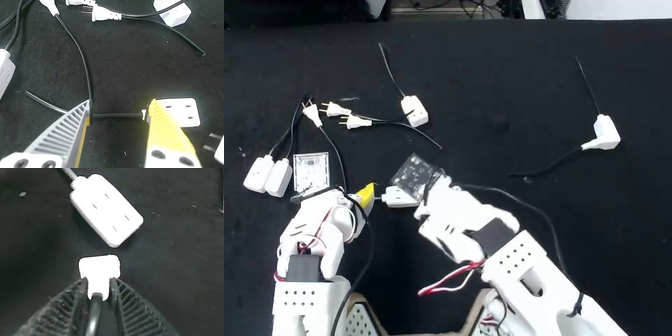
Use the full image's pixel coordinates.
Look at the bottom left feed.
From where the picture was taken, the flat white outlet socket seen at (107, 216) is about 16.1 centimeters away.
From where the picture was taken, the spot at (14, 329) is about 16.5 centimeters away.
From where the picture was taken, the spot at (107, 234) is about 16.0 centimeters away.
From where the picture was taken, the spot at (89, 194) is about 16.3 centimeters away.
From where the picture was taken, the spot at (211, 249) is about 19.1 centimeters away.
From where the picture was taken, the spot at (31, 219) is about 17.3 centimeters away.
